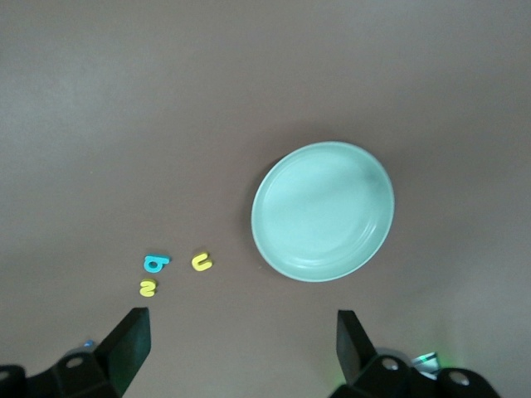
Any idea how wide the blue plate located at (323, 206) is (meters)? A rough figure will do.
0.20
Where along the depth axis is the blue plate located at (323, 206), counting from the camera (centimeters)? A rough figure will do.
45
